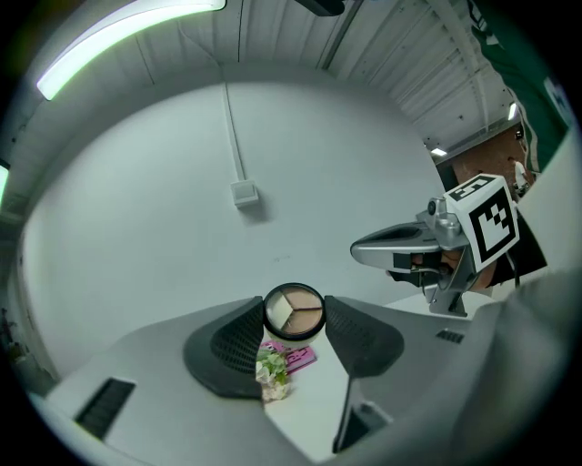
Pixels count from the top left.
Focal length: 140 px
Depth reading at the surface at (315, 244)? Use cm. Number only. 52.9
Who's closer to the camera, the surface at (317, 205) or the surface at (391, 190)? surface at (317, 205)
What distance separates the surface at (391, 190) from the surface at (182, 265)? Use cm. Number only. 108.4
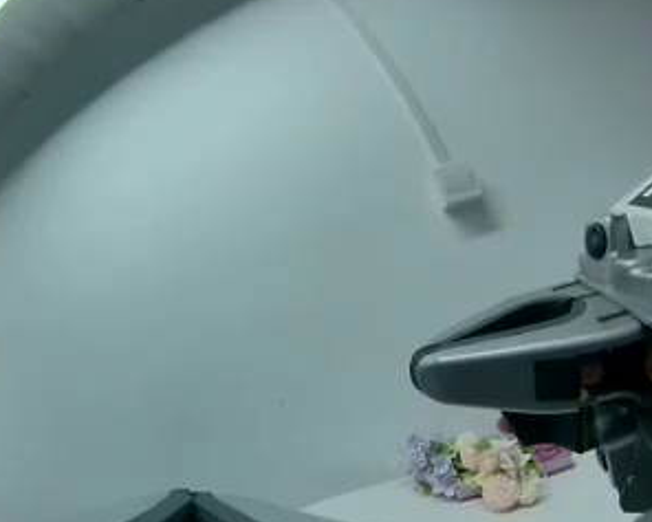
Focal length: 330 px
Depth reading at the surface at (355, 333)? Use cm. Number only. 76.1
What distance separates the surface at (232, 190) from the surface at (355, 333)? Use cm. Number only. 47.3
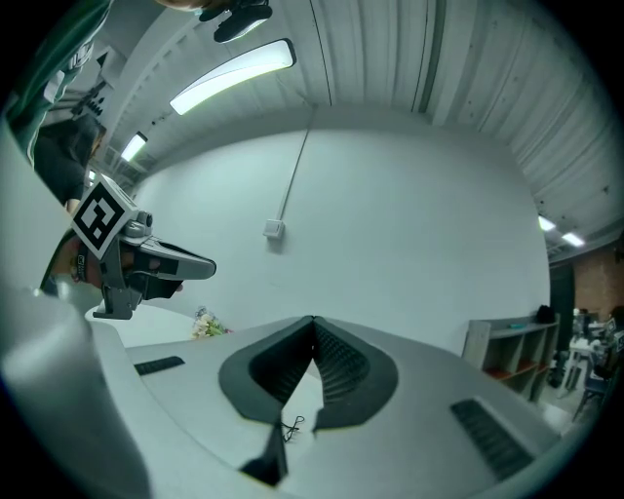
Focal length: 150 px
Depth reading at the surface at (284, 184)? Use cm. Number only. 80.8
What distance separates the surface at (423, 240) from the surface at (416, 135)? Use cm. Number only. 76.9
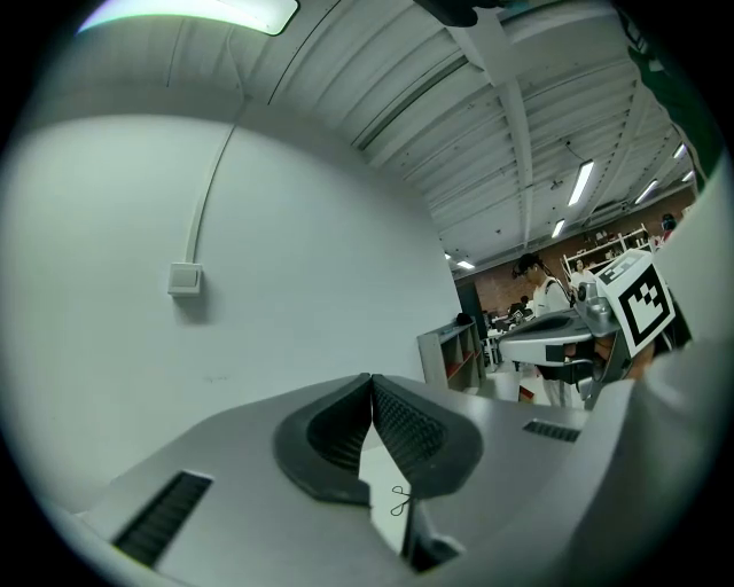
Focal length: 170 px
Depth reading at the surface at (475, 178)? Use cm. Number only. 168.1
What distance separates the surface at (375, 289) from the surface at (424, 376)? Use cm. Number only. 57.3
